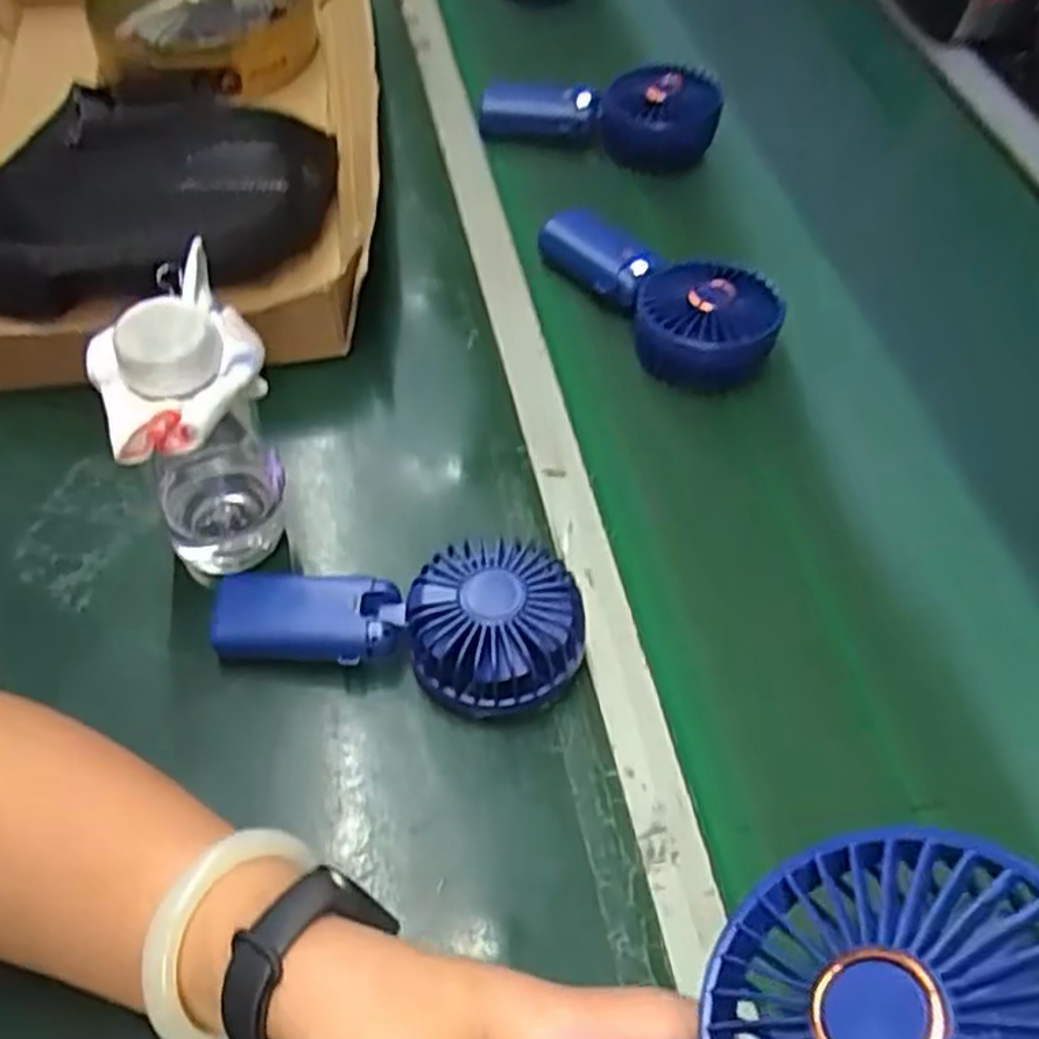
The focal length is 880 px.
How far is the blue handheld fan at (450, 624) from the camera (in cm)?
44.8
